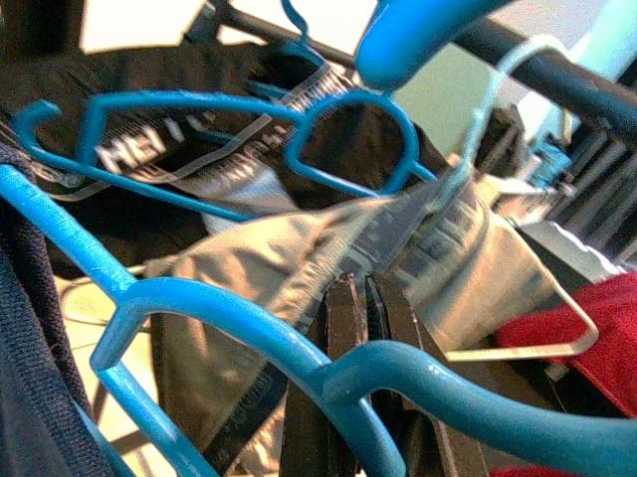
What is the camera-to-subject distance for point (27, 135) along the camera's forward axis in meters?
0.217

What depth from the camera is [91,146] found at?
0.782ft

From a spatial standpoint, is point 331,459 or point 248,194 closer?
point 331,459

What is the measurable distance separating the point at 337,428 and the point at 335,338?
1.8 centimetres

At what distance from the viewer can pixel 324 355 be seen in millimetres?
69

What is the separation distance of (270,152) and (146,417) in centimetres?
21.4

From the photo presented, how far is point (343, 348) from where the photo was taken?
7.5cm

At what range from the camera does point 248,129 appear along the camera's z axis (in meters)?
0.287

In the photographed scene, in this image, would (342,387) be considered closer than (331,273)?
Yes

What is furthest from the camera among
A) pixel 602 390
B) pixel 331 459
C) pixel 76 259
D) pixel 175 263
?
pixel 602 390

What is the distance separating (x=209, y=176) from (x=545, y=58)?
21.6cm

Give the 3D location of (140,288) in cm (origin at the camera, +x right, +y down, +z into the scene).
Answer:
(-4.2, 1.3, 9.5)

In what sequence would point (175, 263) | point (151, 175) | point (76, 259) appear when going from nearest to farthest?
point (76, 259), point (175, 263), point (151, 175)

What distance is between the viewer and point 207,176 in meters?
0.288

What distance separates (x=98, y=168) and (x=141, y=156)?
2.7cm

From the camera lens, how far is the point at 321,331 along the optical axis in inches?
3.25

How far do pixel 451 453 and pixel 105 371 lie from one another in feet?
0.330

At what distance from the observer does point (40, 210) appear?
0.111 m

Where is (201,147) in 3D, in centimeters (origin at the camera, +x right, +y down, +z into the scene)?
(-8.3, -6.1, 28.1)

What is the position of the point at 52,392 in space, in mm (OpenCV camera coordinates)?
(-77, 46, 115)

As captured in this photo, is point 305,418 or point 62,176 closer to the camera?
point 305,418

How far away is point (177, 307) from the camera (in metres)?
0.085

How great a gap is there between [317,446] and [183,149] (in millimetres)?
250
